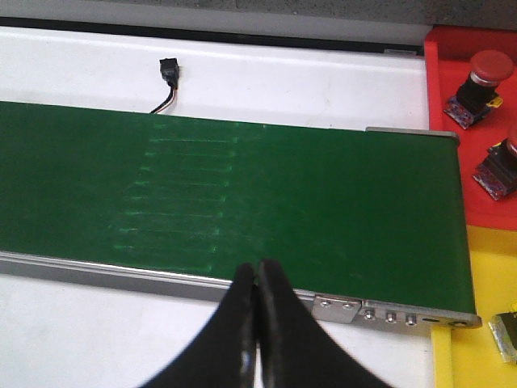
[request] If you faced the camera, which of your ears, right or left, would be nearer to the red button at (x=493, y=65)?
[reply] left
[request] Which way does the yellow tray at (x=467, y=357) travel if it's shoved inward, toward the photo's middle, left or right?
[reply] left
